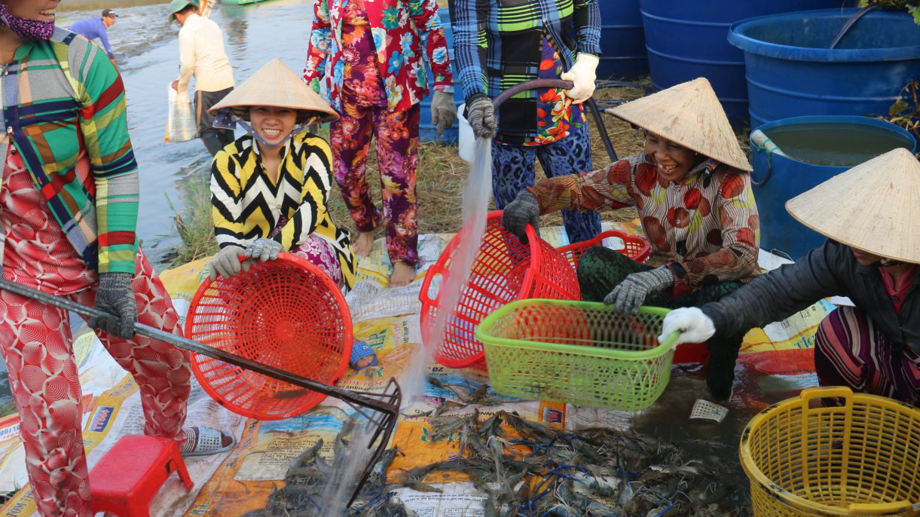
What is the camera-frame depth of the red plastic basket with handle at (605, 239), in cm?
348.6
